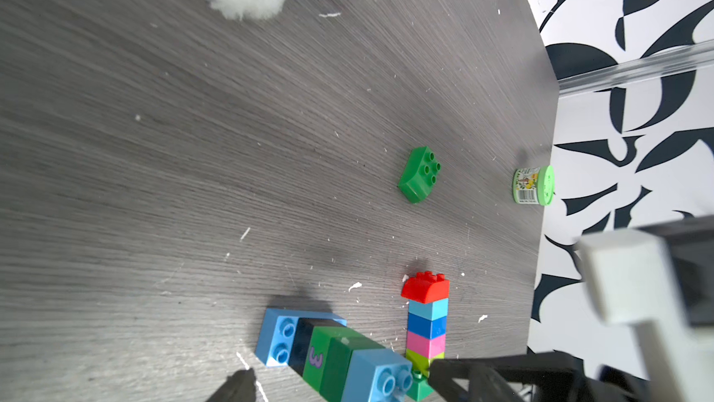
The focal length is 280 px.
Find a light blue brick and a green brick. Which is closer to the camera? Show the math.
Light blue brick: at (433, 311), depth: about 29.6 cm
Green brick: at (344, 345), depth: about 15.9 cm
Compare the depths: 15.9 < 29.6
Answer: green brick
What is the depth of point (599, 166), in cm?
68.5
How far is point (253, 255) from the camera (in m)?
0.191
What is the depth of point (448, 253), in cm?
37.5
